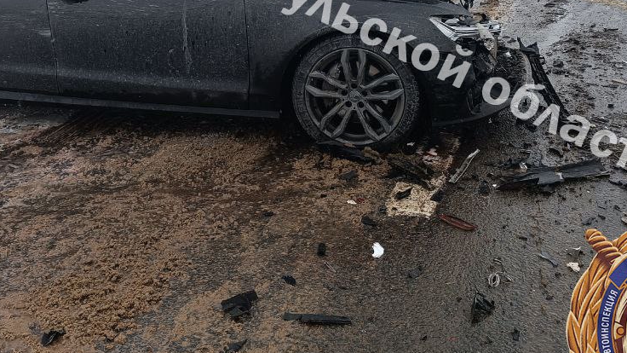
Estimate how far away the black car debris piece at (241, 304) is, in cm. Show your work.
Edges: (222, 311), (257, 296)
True size ≈ 16.1 cm
Apparent size = √((257 - 222)² + (311 - 296)²) = 38 px
Focal length ≈ 680 px
Depth = focal length × true size / apparent size = 680 × 16.1 / 38 = 288.1 cm
